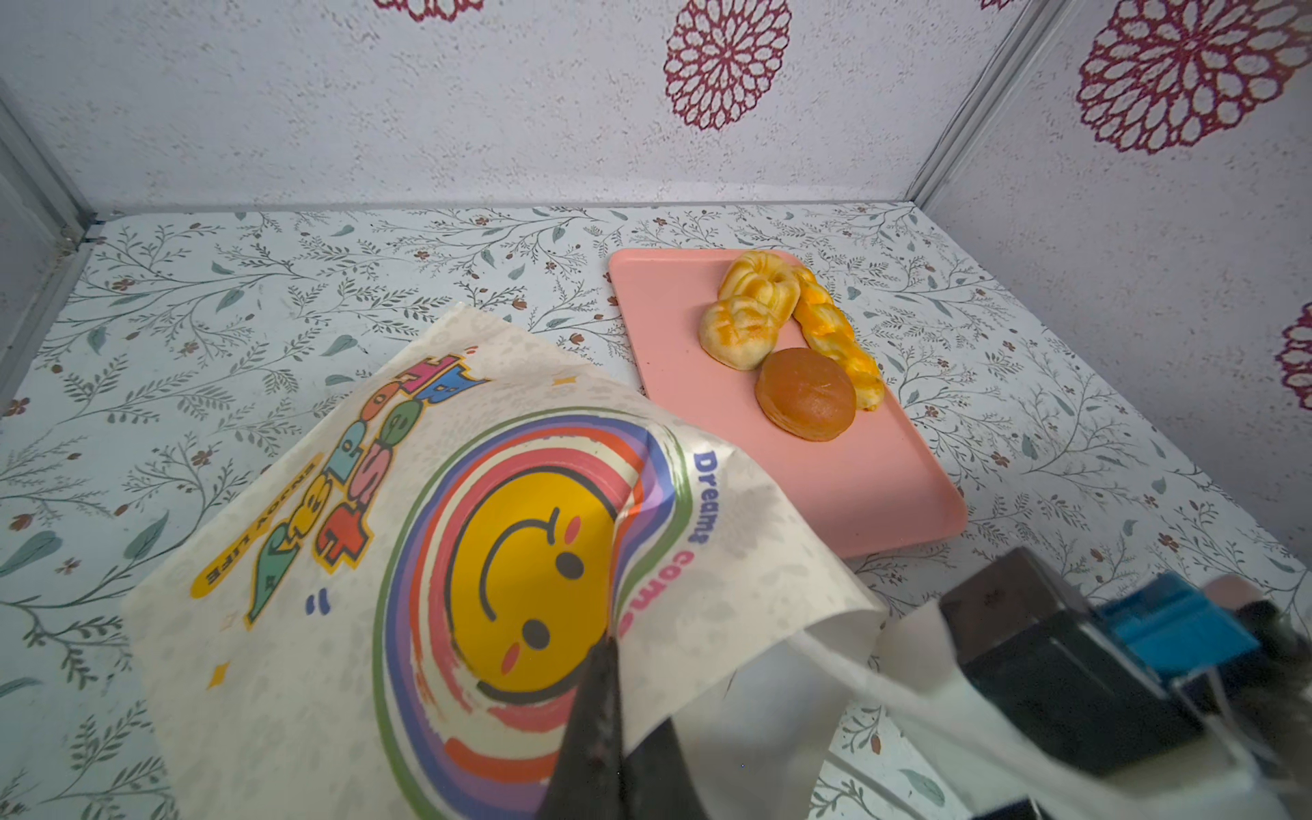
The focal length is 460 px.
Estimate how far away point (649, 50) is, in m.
0.55
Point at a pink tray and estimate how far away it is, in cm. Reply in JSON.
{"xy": [868, 485], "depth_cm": 43.1}
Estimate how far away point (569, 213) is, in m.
0.61
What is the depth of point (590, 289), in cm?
52.9
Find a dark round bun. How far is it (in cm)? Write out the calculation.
Position in the image: (803, 385)
Opposite edges: (788, 431), (825, 357)
Apparent size = √((825 − 788)² + (431 − 357)²) = 83 px
True size ≈ 8.0 cm
Distance from the camera = focal length × true size / apparent size = 460 × 8.0 / 83 = 44.3 cm
